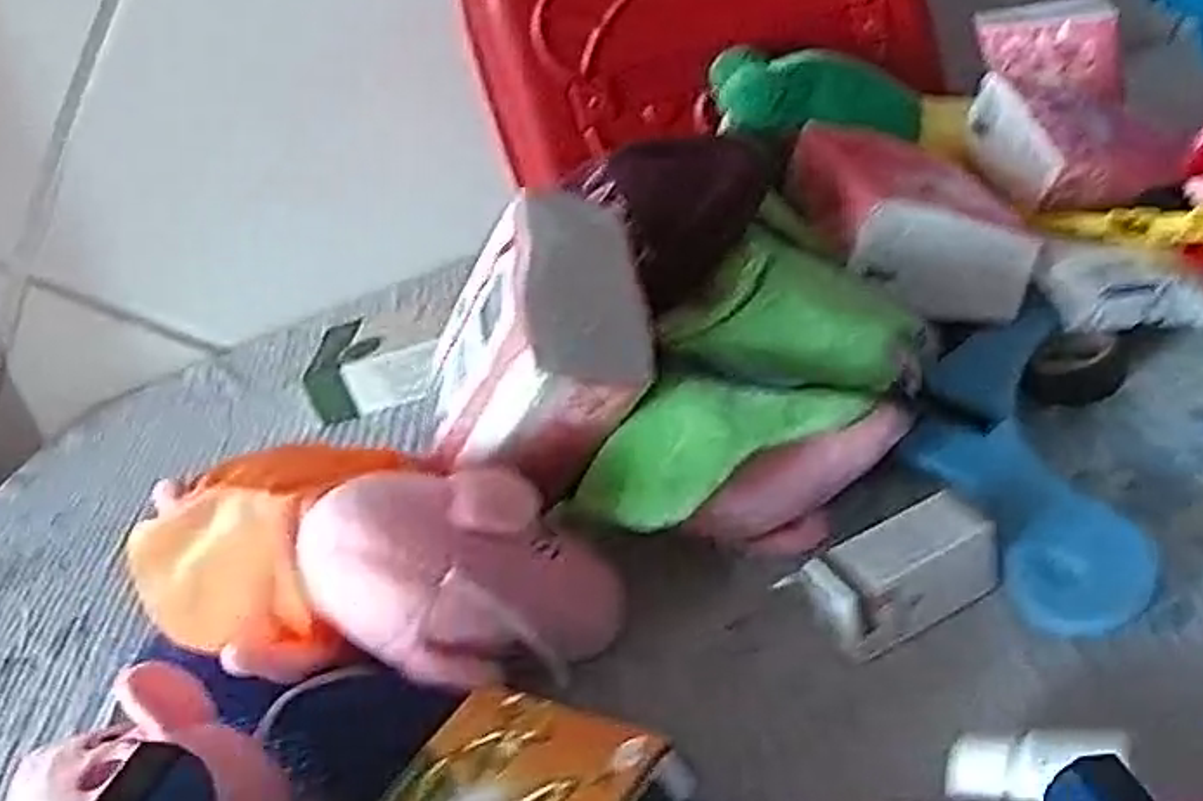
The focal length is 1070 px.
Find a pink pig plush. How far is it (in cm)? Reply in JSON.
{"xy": [444, 573], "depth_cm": 33.7}
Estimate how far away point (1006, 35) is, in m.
0.573
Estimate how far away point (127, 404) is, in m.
0.794
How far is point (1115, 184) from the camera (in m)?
0.473
